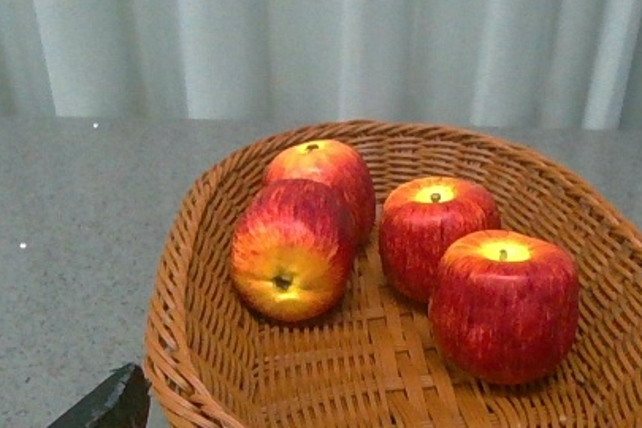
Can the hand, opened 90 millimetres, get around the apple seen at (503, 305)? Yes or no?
Yes
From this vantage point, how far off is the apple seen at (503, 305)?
10.8 inches
